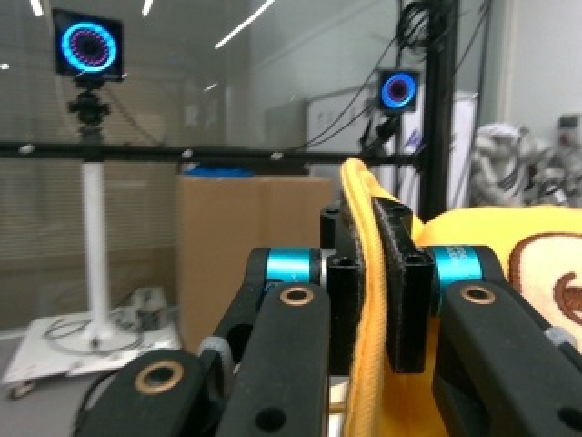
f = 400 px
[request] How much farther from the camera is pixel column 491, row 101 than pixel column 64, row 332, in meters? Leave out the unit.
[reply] 1.43
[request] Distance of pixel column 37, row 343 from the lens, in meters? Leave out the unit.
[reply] 1.86
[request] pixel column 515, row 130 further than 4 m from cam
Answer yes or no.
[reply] No
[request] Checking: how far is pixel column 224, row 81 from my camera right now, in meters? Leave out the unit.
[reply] 2.43
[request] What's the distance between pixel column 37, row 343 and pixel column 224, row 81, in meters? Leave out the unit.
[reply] 1.68
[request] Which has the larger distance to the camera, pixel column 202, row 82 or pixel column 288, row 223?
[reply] pixel column 202, row 82
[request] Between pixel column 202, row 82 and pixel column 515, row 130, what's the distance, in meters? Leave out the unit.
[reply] 2.21
